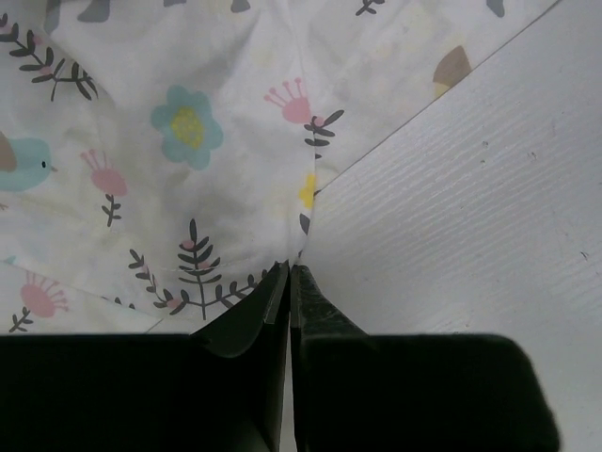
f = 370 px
What's the camera's distance to the surface at (30,171) in millimetres? Digits only.
Answer: 149
How far is the surface at (142,56) away from the surface at (122,216) in millimetres? Digits only.
Answer: 63
what is distance of the surface at (332,125) to the camera
I need it in millimetres. Digits only.
Answer: 138
For this photo, is the surface at (122,216) or the surface at (142,56) closer to the camera?
Answer: surface at (142,56)
i need the depth for the surface at (561,334)
I need it in millimetres. Digits only.
Answer: 142
